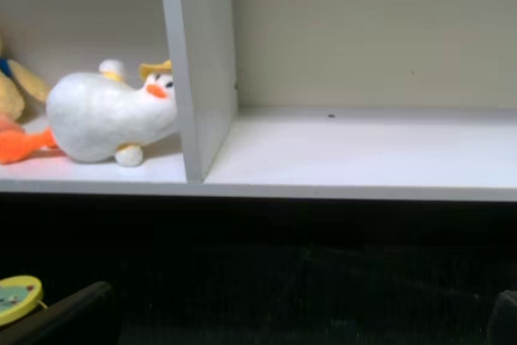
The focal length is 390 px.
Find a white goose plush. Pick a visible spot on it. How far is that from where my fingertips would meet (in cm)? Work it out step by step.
Where the fingertips would meet: pixel (306, 293), depth: about 9.9 cm
White goose plush: pixel (111, 117), depth: about 31.9 cm
Forward = object depth - fingertip depth = 31.9 - 9.9 = 22.0 cm
Right of the fingertips: about -15.8 cm
Down from the fingertips: about -7.6 cm
Distance = sqrt(forward^2 + right^2 + down^2) = sqrt(22.0^2 + (-15.8)^2 + (-7.6)^2) = 28.1 cm
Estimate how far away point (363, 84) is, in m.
0.462
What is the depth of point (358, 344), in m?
0.287
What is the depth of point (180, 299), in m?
0.327
